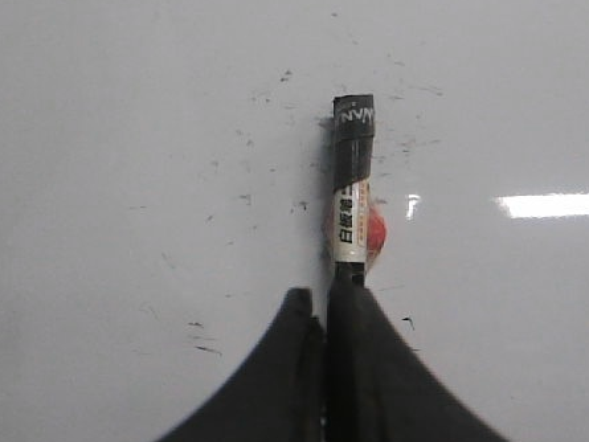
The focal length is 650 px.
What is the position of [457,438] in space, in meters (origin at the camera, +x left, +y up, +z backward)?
(-0.018, -0.024, -0.073)

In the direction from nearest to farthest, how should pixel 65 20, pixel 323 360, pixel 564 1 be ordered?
pixel 323 360 → pixel 564 1 → pixel 65 20

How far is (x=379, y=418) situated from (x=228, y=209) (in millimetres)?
266

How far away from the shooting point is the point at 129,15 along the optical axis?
13.61 inches

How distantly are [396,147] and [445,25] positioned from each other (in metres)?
0.07

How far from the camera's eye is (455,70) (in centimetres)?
33.0

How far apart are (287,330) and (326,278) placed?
23.0 centimetres

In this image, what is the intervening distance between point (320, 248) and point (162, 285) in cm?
8.5

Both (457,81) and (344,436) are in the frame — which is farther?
(457,81)

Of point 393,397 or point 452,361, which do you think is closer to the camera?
point 393,397

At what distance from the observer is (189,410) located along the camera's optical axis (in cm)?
34.6

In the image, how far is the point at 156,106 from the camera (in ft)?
1.12

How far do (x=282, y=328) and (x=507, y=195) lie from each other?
9.92 inches

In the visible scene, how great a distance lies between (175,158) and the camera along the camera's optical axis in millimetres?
340

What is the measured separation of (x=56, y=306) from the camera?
0.35 metres

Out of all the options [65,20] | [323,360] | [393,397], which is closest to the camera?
[393,397]

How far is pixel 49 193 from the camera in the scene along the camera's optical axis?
34.8cm

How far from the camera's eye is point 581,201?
0.33 meters

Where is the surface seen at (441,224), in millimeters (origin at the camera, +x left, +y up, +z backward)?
(-77, -2, -335)

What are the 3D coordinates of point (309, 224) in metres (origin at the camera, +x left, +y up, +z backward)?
(-0.008, -0.002, -0.335)

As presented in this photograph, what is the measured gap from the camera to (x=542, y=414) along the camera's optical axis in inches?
12.74

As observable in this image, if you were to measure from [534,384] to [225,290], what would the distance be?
0.16 meters
